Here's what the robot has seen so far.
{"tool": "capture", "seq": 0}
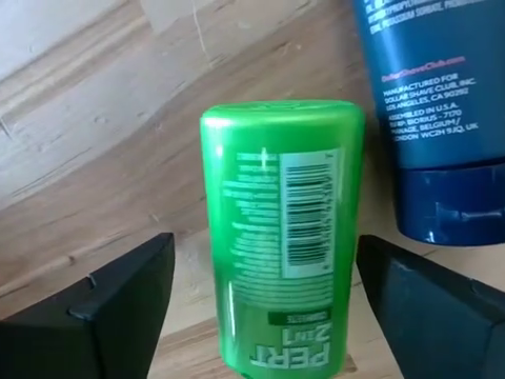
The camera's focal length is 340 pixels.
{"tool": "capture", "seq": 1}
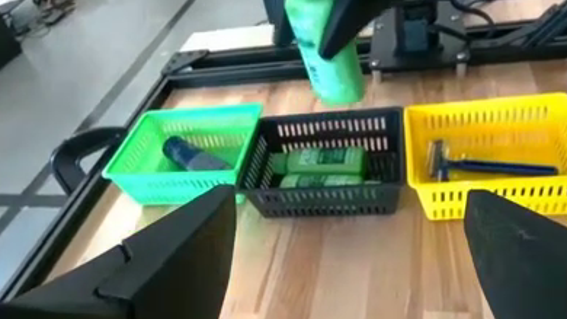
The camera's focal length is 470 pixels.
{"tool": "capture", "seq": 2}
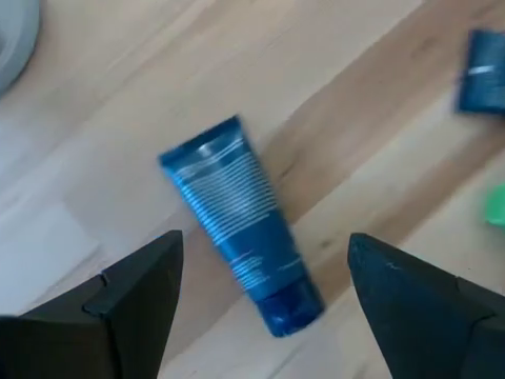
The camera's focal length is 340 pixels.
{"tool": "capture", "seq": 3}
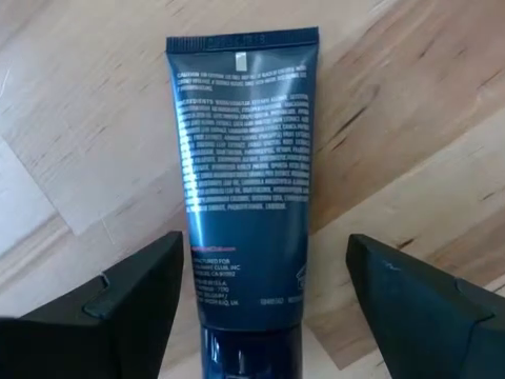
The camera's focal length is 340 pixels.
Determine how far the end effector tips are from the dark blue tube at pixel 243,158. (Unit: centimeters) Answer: approximately 3.5 cm
